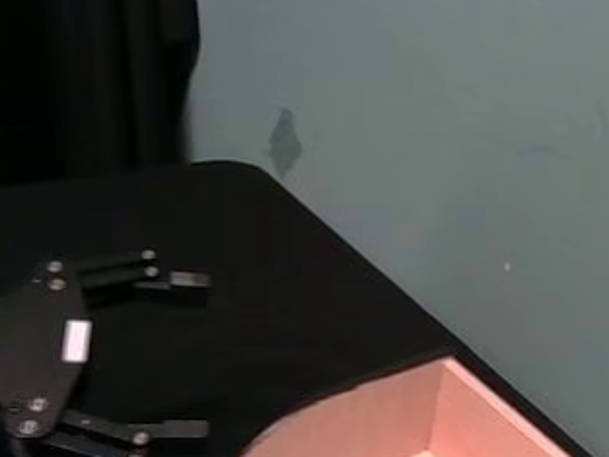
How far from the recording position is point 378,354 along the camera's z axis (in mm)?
568

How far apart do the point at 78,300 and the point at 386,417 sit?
14.4 cm

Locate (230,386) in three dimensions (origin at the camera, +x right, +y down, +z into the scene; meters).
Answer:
(-0.050, 0.109, 0.529)

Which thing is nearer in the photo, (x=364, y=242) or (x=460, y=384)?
(x=460, y=384)

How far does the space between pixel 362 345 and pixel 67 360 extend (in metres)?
0.293

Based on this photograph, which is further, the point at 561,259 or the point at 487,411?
the point at 561,259

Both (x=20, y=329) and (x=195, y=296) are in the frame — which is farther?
(x=195, y=296)

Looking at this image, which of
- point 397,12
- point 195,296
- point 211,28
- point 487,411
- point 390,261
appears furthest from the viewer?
point 211,28

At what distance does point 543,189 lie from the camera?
49.0 cm

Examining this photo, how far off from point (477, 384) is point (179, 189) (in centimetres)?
53.5

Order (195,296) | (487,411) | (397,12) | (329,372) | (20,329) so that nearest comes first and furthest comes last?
(487,411), (20,329), (195,296), (329,372), (397,12)

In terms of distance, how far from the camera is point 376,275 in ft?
2.206

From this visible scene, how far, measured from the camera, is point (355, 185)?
703 mm

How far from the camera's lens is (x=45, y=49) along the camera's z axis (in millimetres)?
956

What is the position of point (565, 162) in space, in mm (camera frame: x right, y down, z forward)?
(163, -41, 468)

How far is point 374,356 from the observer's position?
1.861 ft

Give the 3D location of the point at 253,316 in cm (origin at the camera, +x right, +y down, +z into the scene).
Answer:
(-3.9, 6.9, 60.7)

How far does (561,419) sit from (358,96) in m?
0.320

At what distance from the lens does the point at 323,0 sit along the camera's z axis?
69.2 centimetres

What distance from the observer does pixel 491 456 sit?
1.026ft

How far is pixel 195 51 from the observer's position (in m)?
0.976

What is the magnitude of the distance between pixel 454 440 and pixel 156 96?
2.411 feet

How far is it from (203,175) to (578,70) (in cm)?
47.4
